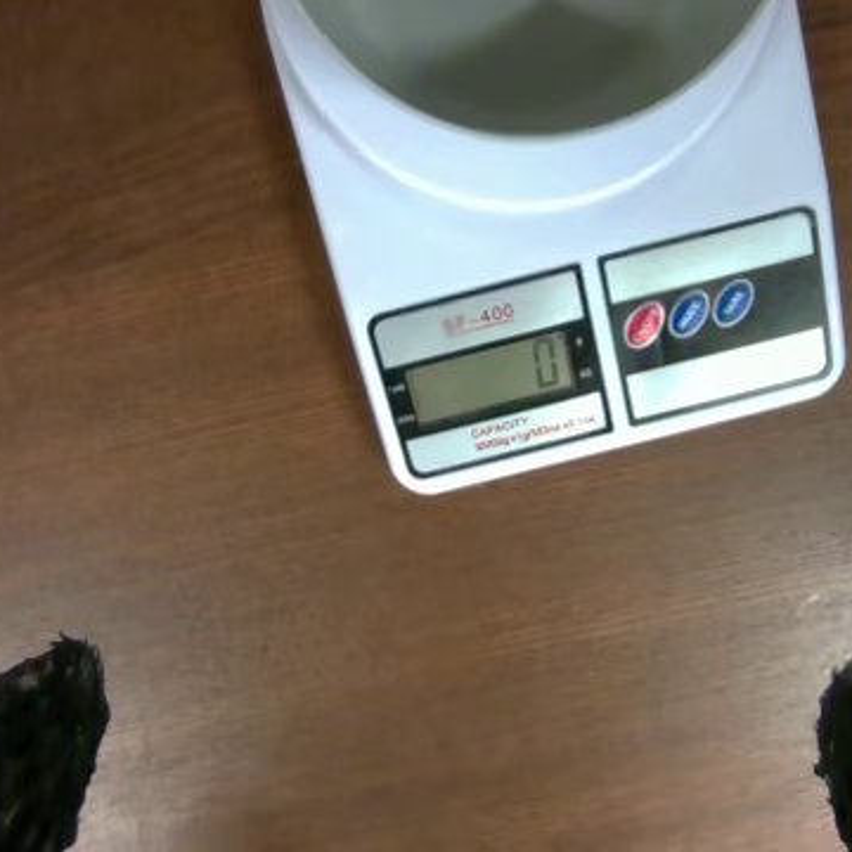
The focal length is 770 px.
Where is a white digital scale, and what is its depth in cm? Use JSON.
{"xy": [566, 294], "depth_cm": 23.9}
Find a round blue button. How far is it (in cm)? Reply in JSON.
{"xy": [737, 297], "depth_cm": 24.2}
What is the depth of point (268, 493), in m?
0.270
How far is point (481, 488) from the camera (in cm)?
27.1
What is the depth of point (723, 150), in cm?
23.0
